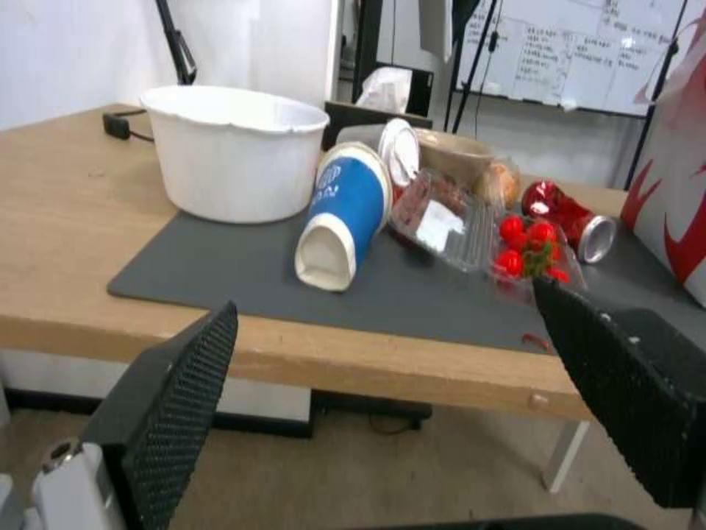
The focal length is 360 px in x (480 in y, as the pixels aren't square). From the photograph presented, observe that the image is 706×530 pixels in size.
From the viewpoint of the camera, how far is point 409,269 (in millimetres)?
373

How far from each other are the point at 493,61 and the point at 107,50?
2293 millimetres

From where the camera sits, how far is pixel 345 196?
318 mm

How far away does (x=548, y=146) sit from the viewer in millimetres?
2901

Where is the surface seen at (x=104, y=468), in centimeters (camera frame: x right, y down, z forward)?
(-4.5, 2.6, 6.4)

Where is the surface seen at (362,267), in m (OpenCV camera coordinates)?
(0.008, -0.003, 0.360)

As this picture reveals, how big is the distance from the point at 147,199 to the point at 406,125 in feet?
1.194

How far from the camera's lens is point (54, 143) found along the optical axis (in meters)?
0.519

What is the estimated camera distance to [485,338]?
297mm

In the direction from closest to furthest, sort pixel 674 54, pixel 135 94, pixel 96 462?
pixel 96 462 → pixel 135 94 → pixel 674 54

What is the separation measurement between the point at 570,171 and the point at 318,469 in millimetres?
2918

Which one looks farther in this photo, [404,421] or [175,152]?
[404,421]

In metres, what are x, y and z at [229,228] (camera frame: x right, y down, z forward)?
(-0.134, -0.035, 0.383)

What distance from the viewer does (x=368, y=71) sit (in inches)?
37.91

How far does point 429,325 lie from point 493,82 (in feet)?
8.230

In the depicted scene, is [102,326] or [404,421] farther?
[404,421]

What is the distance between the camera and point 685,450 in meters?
0.065

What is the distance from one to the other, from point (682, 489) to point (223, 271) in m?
0.308

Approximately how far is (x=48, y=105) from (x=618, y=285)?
3.558 ft

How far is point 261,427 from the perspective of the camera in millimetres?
1096

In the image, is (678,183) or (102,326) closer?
(102,326)

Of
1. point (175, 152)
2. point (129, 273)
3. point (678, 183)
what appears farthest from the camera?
point (678, 183)

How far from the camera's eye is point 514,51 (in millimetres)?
2365
